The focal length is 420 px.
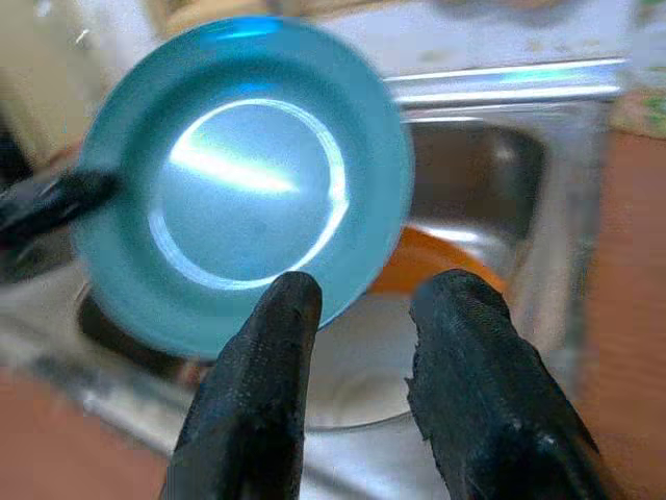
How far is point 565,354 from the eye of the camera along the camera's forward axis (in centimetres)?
19.5

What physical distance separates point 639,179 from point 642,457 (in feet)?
0.708

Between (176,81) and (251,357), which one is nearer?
(251,357)

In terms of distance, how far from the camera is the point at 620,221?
26.6 cm

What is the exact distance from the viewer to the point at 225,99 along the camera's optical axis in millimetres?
298

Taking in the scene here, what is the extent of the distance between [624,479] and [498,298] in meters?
0.124

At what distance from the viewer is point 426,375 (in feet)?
0.282

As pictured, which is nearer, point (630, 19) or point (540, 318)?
point (540, 318)

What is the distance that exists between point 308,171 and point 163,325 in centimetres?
13.7

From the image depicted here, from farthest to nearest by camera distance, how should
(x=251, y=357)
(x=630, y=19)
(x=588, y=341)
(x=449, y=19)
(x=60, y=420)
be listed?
(x=449, y=19) > (x=630, y=19) > (x=60, y=420) > (x=588, y=341) > (x=251, y=357)

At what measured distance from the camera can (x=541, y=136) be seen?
378mm

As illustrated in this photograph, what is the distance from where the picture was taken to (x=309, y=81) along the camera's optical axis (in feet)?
0.905

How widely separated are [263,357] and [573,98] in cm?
46.2

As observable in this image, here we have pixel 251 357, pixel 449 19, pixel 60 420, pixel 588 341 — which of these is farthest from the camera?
pixel 449 19

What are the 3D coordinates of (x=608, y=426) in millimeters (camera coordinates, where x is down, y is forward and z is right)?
(73, 168, 112)

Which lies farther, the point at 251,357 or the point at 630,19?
the point at 630,19

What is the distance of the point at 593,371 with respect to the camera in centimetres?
18.8

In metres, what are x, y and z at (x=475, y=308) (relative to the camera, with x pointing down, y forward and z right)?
(0.012, 0.077, 0.027)

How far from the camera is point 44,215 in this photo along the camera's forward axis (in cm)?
27.0

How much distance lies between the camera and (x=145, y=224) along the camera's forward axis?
0.298 m

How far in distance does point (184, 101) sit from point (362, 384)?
269mm

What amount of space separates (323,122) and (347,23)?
33.0cm

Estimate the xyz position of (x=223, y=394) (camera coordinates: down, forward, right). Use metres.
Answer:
(0.022, 0.062, -0.016)
